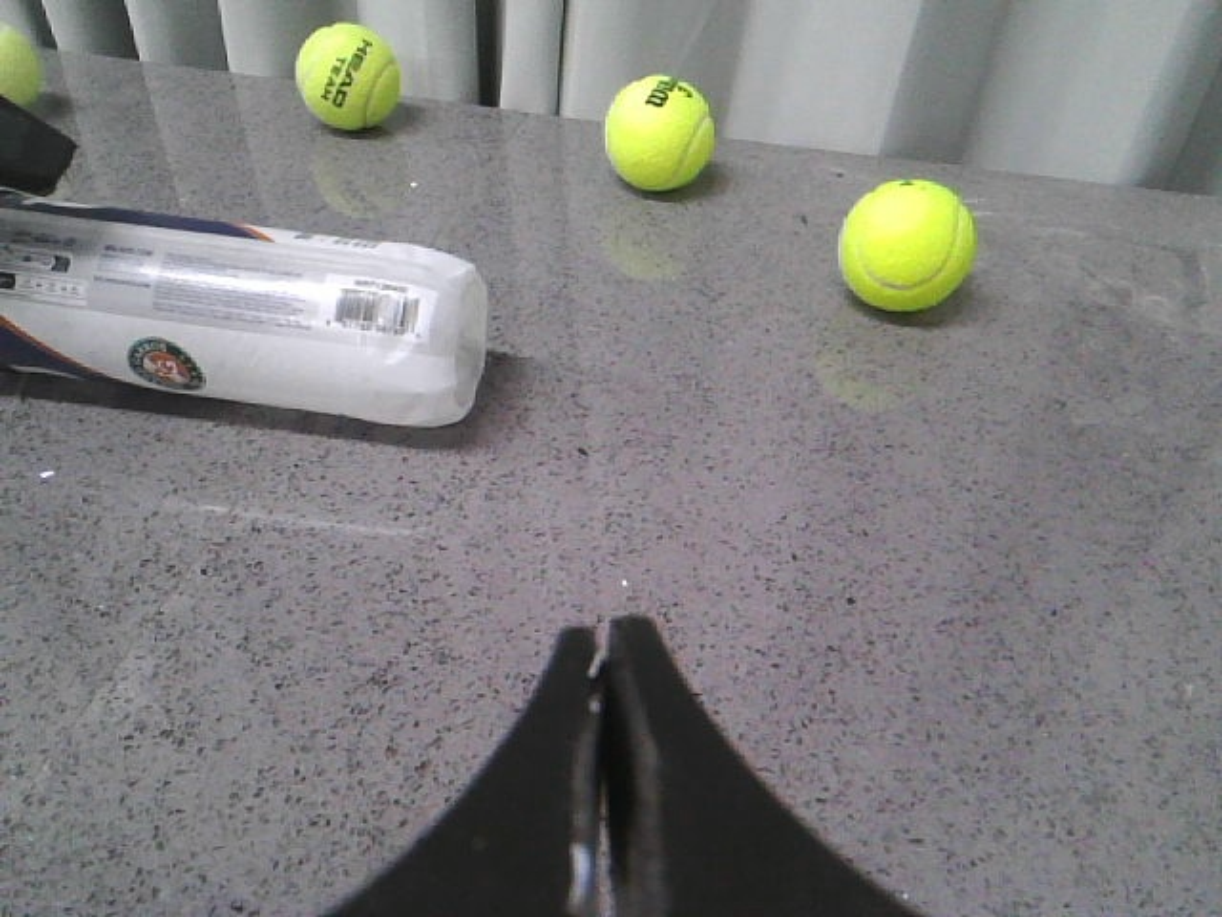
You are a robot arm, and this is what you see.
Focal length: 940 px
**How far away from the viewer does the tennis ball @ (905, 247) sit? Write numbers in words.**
Four hundred sixty-six millimetres

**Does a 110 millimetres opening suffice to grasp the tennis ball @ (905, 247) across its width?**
Yes

